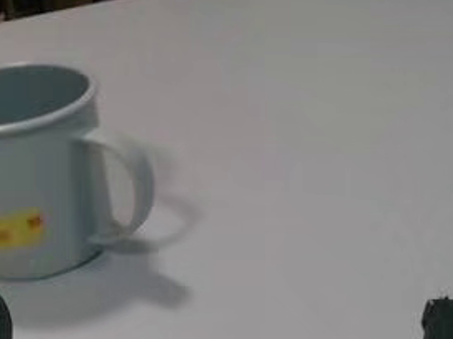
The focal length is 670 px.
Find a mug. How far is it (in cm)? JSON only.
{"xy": [19, 167], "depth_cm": 26.8}
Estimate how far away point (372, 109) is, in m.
0.42
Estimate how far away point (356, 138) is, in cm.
39.4
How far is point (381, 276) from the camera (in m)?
0.29
